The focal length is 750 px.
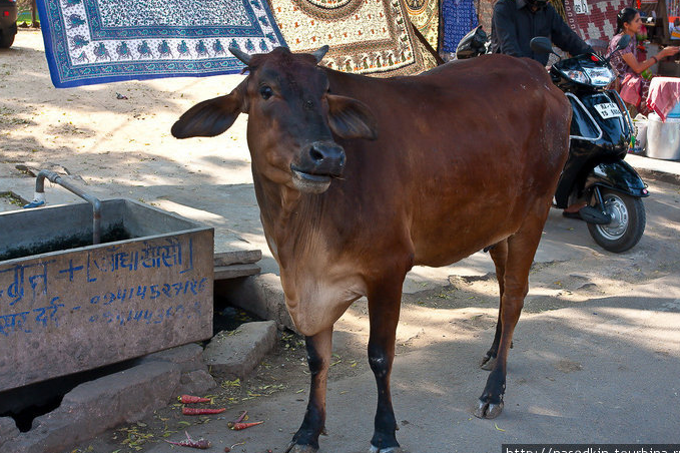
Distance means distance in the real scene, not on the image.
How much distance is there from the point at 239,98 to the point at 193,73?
1921mm

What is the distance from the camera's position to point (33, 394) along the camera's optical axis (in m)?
3.76

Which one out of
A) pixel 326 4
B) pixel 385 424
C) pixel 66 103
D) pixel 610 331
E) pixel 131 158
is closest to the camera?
pixel 385 424

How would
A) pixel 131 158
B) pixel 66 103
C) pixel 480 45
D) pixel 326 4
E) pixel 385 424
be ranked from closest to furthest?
pixel 385 424 → pixel 326 4 → pixel 480 45 → pixel 131 158 → pixel 66 103

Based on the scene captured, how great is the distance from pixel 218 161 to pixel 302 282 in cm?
561

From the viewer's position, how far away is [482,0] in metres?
8.34

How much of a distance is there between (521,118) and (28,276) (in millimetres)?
2404

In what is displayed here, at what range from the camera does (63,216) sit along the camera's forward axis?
4117 millimetres

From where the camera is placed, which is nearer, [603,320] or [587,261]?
[603,320]

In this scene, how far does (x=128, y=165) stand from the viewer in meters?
8.22

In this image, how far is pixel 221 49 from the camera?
16.2ft

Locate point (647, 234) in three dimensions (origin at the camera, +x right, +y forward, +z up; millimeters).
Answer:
(2718, 6647, -66)

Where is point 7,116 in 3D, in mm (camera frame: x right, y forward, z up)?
(-4358, 9899, 1438)

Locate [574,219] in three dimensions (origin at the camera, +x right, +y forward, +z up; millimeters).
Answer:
(2195, 7045, 61)

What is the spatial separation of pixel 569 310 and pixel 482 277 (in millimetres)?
789

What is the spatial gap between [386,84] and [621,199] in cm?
341

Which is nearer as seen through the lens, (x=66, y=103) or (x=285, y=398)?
(x=285, y=398)

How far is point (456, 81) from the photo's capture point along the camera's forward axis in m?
3.70

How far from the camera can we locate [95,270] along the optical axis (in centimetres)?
335

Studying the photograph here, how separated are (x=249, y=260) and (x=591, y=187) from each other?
10.4ft

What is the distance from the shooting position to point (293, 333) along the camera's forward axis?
453 centimetres

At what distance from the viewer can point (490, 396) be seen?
11.9 feet

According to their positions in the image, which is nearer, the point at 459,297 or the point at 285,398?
the point at 285,398
